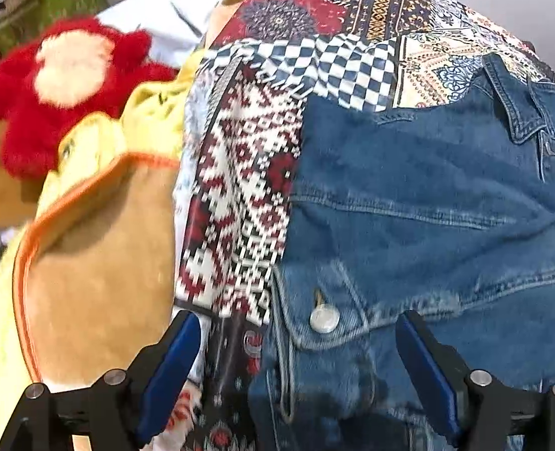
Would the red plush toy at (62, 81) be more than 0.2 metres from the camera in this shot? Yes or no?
Yes.
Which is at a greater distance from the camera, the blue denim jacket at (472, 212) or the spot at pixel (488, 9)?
The spot at pixel (488, 9) sits farther back.
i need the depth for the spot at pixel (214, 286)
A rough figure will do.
Roughly 0.19 metres.
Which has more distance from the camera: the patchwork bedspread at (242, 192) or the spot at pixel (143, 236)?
I'd go with the patchwork bedspread at (242, 192).
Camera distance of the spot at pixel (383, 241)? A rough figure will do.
0.21 metres from the camera.
